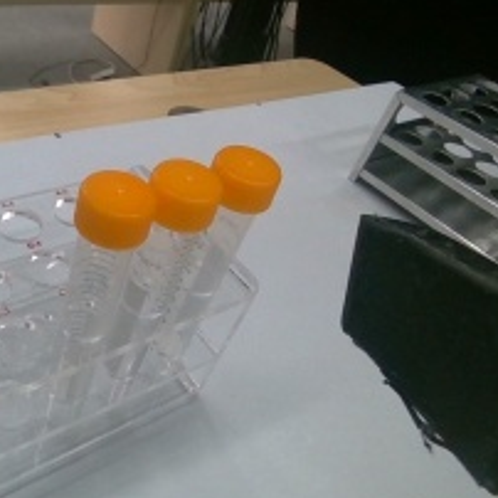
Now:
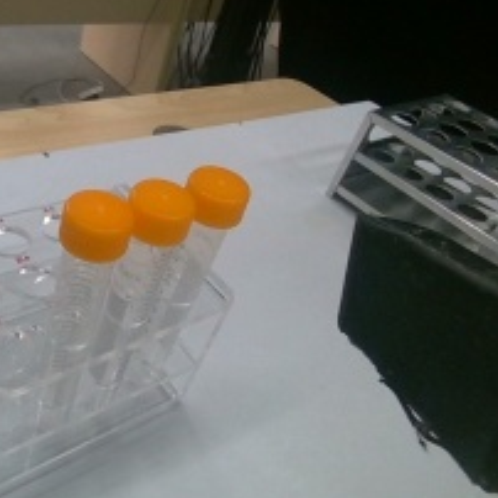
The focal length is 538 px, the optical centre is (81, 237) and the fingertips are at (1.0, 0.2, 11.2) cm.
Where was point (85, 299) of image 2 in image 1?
[100, 288]
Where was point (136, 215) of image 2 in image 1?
[158, 198]
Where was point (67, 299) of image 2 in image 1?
[82, 288]
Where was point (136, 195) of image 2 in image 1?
[158, 177]
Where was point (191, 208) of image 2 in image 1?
[217, 191]
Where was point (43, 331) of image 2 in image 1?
[55, 321]
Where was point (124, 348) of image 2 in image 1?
[141, 341]
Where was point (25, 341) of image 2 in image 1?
[36, 331]
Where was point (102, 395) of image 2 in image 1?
[116, 388]
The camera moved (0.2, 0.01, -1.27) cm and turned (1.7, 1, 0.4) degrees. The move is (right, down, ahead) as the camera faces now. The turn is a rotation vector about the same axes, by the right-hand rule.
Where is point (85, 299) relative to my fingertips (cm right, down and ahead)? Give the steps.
Match in image 1: (100, 288)
Lens distortion: small
Without the rotation = (100, 288) rotated by (-1.7, -1, -0.4) degrees = (91, 304)
Disparity in x = 91 - 85 = 6 px, too small to triangulate
Estimated depth ≈ 16.6 cm
Right of the camera = (x - centre x) * depth / focal length = (85 - 81) * 16.6 / 538 = 0.1 cm
Down from the camera = (y - centre y) * depth / focal length = (299 - 237) * 16.6 / 538 = 1.9 cm
Offset = (right, down, depth) - fingertips = (0.1, 1.9, 16.6) - (1.0, 0.2, 11.2) = (-0.9, 1.7, 5.4) cm
Would the fingertips close on that exact spot? no
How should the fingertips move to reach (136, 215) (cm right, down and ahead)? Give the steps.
Match in image 1: (158, 198)
Lens distortion: small
Without the rotation = (158, 198) rotated by (-1.7, -1, -0.4) degrees = (148, 214)
Disparity in x = 148 - 136 = 12 px
Pixels from centre = 148 - 81 = 67 px
Depth = (focal length * move right - pixels from centre * move ahead) / disparity = (538 * 0.2 - 67 * (-1.27)) / 12 = (107.6 - (-85.09)) / 12 = 192.69 / 12 = 16.1 cm
Right of the camera = (x - centre x) * depth / focal length = (136 - 81) * 16.1 / 538 = 1.6 cm
Down from the camera = (y - centre y) * depth / focal length = (215 - 237) * 16.1 / 538 = -0.7 cm
Offset = (right, down, depth) - fingertips = (1.6, -0.7, 16.1) - (1.0, 0.2, 11.2) = (0.6, -0.9, 4.9) cm
Would the fingertips close on that exact spot? no
